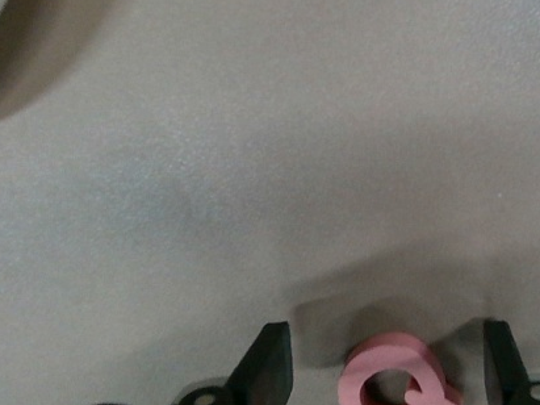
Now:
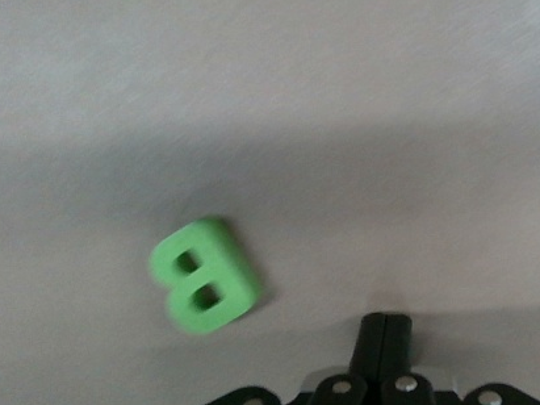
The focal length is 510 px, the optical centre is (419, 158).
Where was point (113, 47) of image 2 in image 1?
[330, 188]
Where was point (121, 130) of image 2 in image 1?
[355, 264]
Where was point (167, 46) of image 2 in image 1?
[383, 174]
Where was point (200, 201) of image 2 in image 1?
[446, 312]
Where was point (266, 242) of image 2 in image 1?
[519, 334]
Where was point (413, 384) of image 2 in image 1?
on the gripper
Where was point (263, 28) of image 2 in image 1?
[474, 133]
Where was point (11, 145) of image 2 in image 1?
[253, 302]
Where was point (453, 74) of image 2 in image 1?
out of view
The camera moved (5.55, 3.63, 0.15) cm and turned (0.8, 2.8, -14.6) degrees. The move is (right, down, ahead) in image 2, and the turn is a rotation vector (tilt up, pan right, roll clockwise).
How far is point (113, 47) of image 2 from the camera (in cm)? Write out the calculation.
Same point in image 1: (330, 188)
Lens distortion: small
Corrected for the turn = (330, 188) rotated by (-0.8, -2.8, 14.6) degrees = (299, 169)
Parallax in x = 299 - 113 = 186 px
Pixels from centre = 299 - 419 = -120 px
Depth = (focal length × move right - pixels from centre × move ahead) / parallax = (510 × 5.55 - (-120) × 0.15) / 186 = (2830.5 - (-18)) / 186 = 2848.5 / 186 = 15.3 cm
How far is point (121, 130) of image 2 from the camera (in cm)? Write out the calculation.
Same point in image 1: (355, 264)
Lens distortion: small
Corrected for the turn = (355, 264) rotated by (-0.8, -2.8, 14.6) degrees = (304, 249)
Parallax in x = 304 - 121 = 183 px
Pixels from centre = 304 - 419 = -115 px
Depth = (focal length × move right - pixels from centre × move ahead) / parallax = (510 × 5.55 - (-115) × 0.15) / 183 = (2830.5 - (-17.25)) / 183 = 2847.75 / 183 = 15.6 cm
